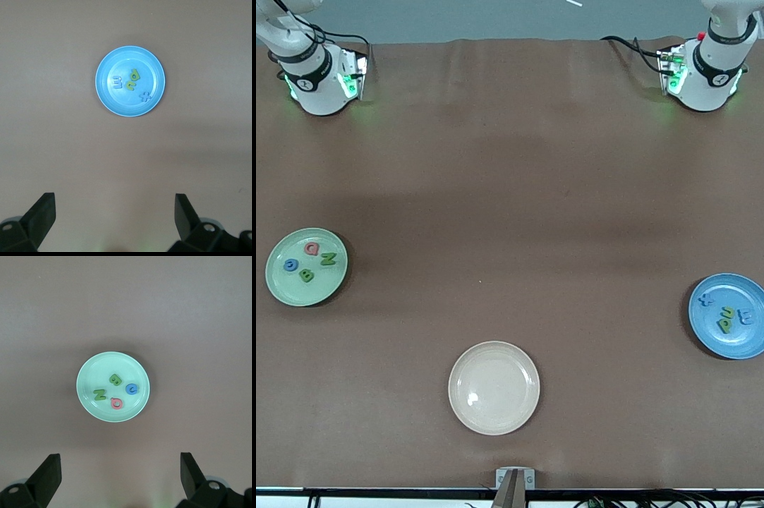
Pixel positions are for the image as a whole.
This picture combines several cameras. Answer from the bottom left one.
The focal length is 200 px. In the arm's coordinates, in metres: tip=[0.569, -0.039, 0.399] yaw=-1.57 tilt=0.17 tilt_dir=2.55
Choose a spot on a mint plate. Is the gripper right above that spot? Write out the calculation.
Mint plate: pixel (89, 376)
Going straight down, the gripper lands at: (142, 368)
Offset right in the image ≈ -0.144 m
Offset up in the image ≈ -0.023 m
Image right, in the arm's axes = (cos(yaw), sin(yaw)) = (cos(-1.57), sin(-1.57)) = (0.001, -1.000)
Image up, in the arm's axes = (-sin(yaw), cos(yaw)) = (1.000, 0.001)
Move = offset right · image right + offset up · image up = -0.144 · (0.001, -1.000) + (-0.023) · (1.000, 0.001) = (-0.023, 0.144) m
Goal = tip + move = (0.569, -0.039) + (-0.023, 0.144) = (0.546, 0.105) m
Length of the move = √((-0.023)² + 0.144²) = 0.146 m
Lined up (within 0.02 m)? 0.146 ≥ 0.02, so no
